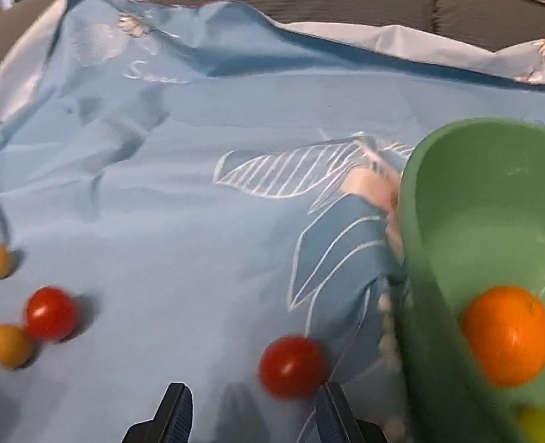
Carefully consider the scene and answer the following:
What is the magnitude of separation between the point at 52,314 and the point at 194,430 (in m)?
0.095

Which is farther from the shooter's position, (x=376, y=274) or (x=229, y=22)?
(x=229, y=22)

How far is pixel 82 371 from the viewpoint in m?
0.158

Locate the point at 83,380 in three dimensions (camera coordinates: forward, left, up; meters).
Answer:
(0.154, 0.095, -0.076)

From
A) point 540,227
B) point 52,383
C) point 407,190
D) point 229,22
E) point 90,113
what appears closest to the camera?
point 407,190

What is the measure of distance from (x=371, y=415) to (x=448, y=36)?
0.506 m

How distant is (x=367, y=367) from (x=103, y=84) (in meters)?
0.472

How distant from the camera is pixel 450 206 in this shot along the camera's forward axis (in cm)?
17.3

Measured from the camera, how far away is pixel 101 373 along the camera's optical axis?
157 mm

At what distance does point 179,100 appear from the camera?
15.34 inches

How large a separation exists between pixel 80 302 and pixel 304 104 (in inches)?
10.81

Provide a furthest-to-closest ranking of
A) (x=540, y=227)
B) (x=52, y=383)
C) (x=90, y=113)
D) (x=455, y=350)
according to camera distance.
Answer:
(x=90, y=113), (x=540, y=227), (x=52, y=383), (x=455, y=350)

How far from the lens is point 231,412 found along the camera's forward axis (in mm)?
139

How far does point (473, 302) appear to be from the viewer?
14.4 centimetres

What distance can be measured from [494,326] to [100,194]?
244 mm

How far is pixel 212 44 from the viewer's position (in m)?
0.422

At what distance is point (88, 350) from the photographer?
6.57 inches

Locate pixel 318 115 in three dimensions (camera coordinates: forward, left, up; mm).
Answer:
(335, -43, 101)

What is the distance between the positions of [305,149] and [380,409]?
166 mm

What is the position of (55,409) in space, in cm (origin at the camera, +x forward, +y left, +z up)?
(14.1, 10.9, -8.8)

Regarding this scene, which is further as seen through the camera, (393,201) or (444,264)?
(393,201)

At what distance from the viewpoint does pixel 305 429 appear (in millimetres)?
126
